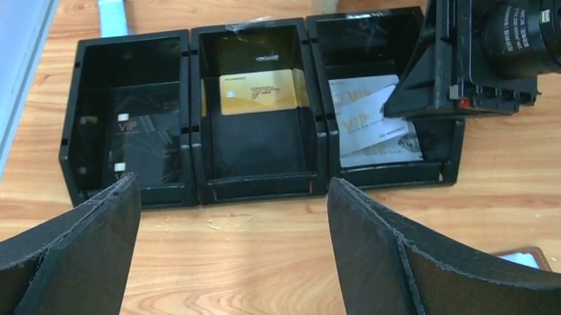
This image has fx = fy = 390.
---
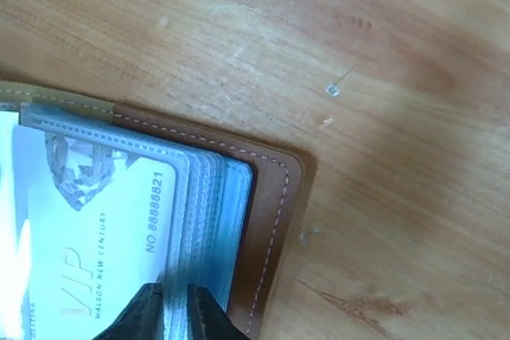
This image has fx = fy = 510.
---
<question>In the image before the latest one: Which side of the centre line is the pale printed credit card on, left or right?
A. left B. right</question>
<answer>B.</answer>
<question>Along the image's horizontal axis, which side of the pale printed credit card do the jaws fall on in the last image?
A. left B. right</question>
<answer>B.</answer>
